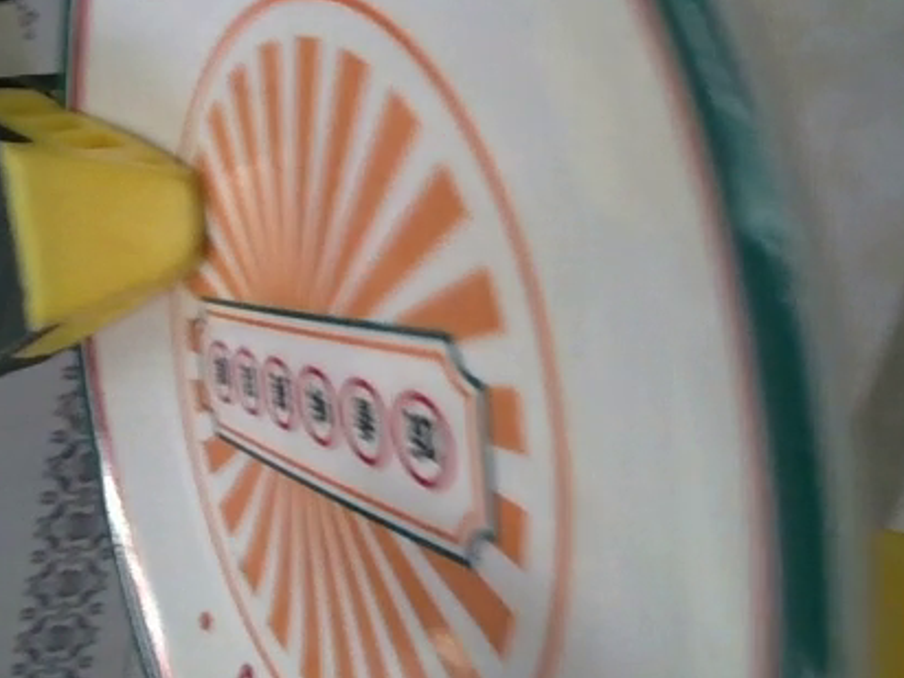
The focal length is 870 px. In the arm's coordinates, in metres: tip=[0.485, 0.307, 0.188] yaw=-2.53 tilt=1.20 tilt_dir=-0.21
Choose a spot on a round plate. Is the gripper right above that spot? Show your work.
Round plate: pixel (404, 332)
Going straight down, the gripper lands at: (452, 572)
Offset right in the image ≈ 0.000 m
Offset up in the image ≈ 0.027 m
Image right, in the arm's axes = (cos(yaw), sin(yaw)) = (cos(-2.53), sin(-2.53)) = (-0.819, -0.574)
Image up, in the arm's axes = (-sin(yaw), cos(yaw)) = (0.574, -0.819)
Move = offset right · image right + offset up · image up = 0.000 · (-0.819, -0.574) + 0.027 · (0.574, -0.819) = (0.015, -0.022) m
New position = tip + move = (0.485, 0.307) + (0.015, -0.022) = (0.500, 0.285) m
Distance to move = √(0.015² + (-0.022)²) = 0.027 m
Lined up (within 0.02 m)? 0.027 ≥ 0.02, so no
